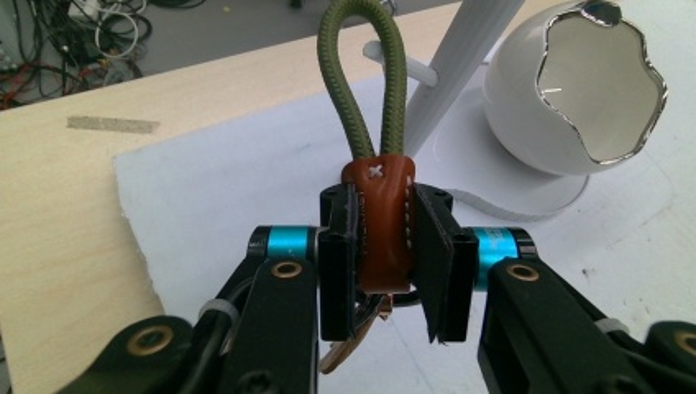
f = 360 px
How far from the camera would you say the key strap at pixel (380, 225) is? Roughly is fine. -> About 9 centimeters from the camera.
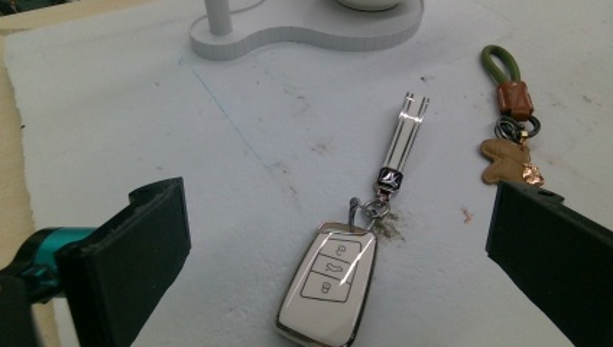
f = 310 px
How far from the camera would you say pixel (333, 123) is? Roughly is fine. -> About 24 centimeters from the camera.
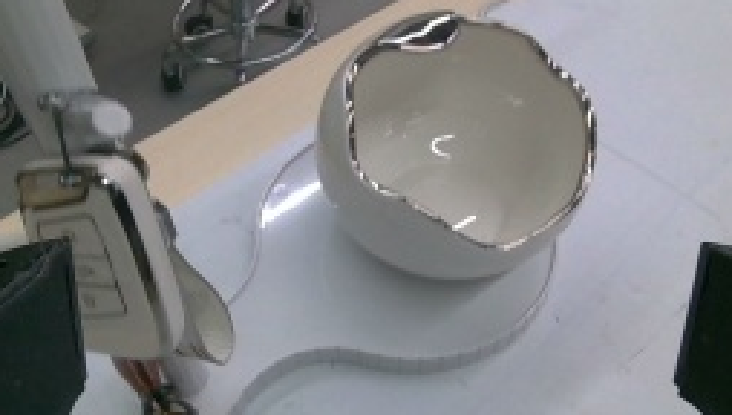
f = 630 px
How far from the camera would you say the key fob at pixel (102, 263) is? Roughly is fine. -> About 17 centimeters from the camera.
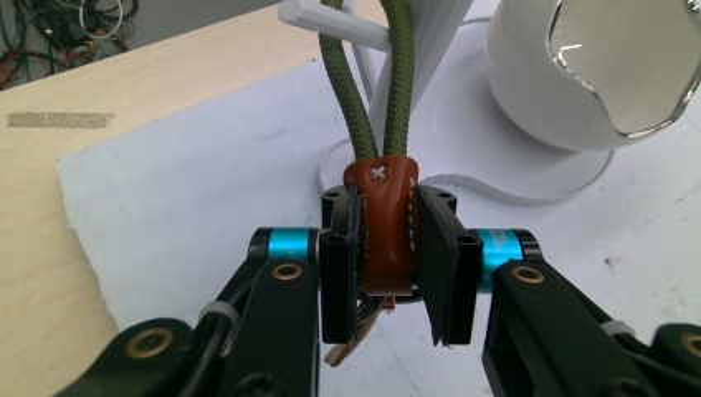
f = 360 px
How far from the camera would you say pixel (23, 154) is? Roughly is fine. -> About 25 centimeters from the camera.
